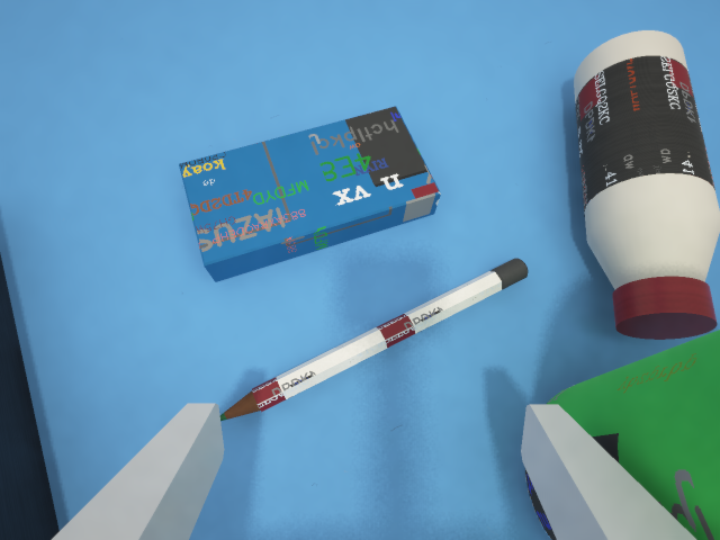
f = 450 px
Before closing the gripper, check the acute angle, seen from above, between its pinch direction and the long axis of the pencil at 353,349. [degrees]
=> 28
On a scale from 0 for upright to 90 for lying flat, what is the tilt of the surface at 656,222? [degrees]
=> 56
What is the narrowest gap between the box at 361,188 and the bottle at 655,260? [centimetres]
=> 5.9
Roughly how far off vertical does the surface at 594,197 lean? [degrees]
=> 6
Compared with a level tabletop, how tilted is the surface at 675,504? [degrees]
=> 90
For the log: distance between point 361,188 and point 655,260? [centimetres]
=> 11.0
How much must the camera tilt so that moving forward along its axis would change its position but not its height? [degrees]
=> 66
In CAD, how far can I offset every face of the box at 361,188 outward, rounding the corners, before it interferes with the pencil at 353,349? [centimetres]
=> 3.5
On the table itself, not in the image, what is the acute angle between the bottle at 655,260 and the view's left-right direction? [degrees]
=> 83
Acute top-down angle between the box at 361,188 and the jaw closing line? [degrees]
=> 20
